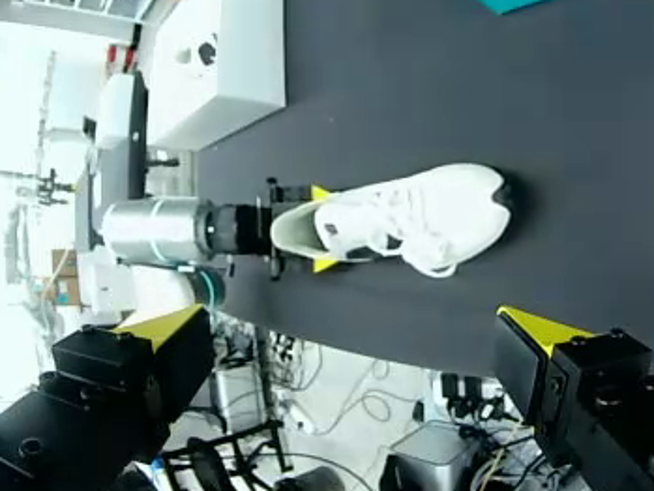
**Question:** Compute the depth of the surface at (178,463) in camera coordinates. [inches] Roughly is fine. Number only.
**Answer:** 97

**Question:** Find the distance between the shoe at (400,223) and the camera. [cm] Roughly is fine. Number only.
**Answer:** 41

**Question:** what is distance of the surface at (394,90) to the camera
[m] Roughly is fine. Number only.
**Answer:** 0.49

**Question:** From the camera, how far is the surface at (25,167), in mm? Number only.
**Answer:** 3599

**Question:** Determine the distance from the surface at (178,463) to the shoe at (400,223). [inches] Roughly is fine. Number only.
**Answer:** 114

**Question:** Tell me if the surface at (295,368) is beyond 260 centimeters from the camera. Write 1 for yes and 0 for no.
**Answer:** 0

